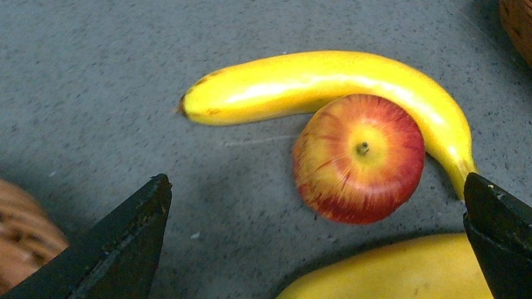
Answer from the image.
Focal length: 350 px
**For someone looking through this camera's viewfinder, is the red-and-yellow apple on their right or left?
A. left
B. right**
B

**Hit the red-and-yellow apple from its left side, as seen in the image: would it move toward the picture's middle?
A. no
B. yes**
A

